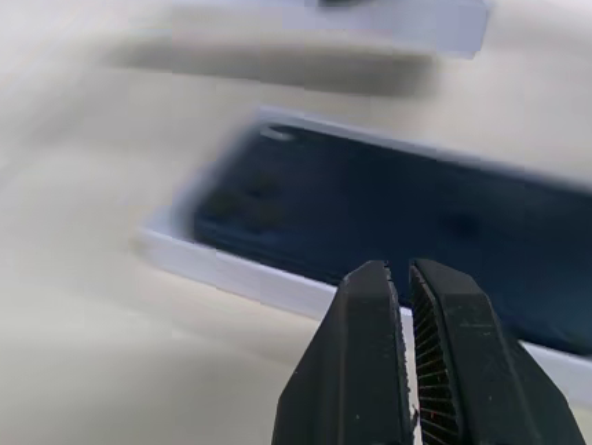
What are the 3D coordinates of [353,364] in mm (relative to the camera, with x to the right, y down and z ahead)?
(7, 17, 65)

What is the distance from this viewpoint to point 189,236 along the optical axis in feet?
0.603

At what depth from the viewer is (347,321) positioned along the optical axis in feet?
0.237

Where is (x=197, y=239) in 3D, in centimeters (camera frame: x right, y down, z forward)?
(-3.2, 0.6, 18.3)

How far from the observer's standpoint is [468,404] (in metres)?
0.060

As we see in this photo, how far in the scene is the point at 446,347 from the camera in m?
0.066

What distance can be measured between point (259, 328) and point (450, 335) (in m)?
0.113

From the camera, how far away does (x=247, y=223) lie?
0.185 metres

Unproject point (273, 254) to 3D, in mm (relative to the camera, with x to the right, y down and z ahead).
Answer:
(-7, 10, 175)

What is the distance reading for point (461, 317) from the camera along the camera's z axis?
0.070 meters

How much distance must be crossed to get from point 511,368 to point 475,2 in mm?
202

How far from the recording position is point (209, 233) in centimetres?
18.2

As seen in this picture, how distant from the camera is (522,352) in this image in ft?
0.215

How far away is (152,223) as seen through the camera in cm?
21.1
